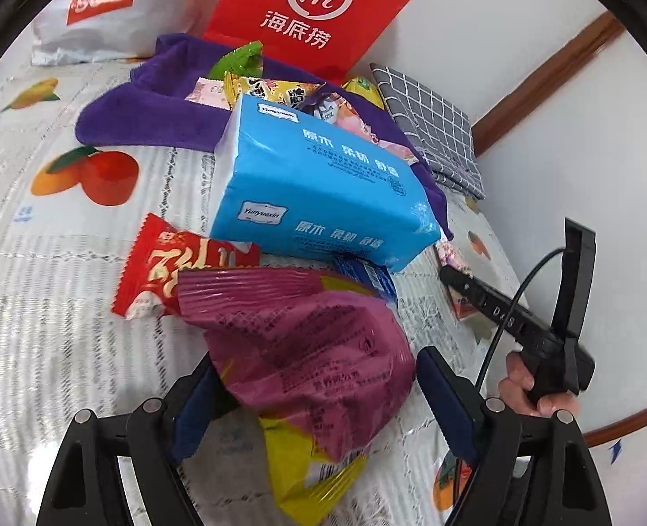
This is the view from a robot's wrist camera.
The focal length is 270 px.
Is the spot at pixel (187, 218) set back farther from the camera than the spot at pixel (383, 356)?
Yes.
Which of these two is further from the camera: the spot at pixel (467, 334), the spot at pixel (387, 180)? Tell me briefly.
Farther: the spot at pixel (467, 334)
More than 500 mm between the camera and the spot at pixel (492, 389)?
No.
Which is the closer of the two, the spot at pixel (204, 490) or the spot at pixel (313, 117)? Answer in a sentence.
The spot at pixel (204, 490) is the nearer one.
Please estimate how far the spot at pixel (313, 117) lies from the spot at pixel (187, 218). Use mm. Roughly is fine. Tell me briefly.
Best guess: 105 mm.
